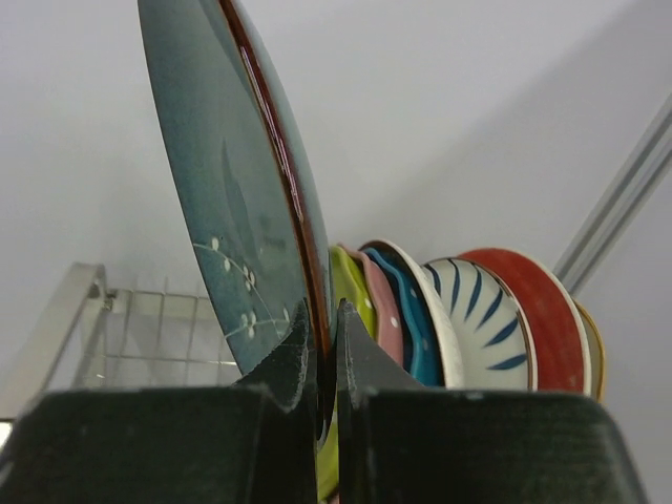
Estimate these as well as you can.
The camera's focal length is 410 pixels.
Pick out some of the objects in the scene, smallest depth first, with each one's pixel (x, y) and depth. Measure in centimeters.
white plate: [452, 364], 23.8 cm
blue plate: [423, 365], 24.6 cm
pink plate: [390, 336], 24.9 cm
red plate: [558, 332], 29.4 cm
blue striped white plate: [496, 343], 30.3 cm
metal dish rack: [90, 334], 34.9 cm

